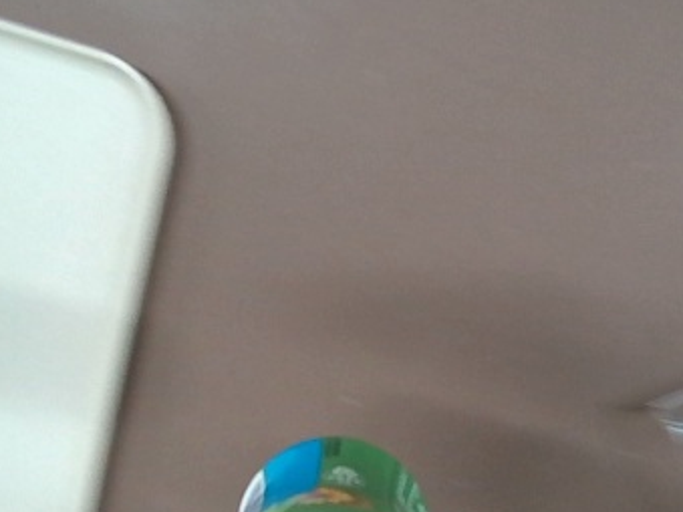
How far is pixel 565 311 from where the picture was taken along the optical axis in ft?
1.156

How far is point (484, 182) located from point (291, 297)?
0.101 meters

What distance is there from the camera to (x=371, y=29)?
0.337 meters

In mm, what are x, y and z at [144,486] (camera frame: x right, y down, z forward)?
(-98, 114, 377)

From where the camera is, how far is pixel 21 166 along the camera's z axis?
0.352 metres

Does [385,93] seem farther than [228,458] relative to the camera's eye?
No

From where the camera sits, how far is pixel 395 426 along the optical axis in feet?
1.200

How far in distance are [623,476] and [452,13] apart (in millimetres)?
229

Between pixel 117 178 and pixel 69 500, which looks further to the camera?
pixel 69 500

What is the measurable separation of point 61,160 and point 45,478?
0.155 metres

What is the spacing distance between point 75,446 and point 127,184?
130mm

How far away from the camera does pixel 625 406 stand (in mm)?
358

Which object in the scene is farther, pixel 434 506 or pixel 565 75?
pixel 434 506

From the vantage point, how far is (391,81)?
0.340 m

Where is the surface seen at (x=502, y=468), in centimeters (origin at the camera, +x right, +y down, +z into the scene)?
(7.9, 10.4, 36.7)

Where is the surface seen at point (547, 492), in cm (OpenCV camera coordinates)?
(10.1, 11.6, 36.8)

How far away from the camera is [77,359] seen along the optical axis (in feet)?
1.199

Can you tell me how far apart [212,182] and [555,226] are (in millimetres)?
153

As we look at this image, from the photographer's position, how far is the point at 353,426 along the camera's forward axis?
1.204ft

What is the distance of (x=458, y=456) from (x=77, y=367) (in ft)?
0.610

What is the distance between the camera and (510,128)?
0.340m
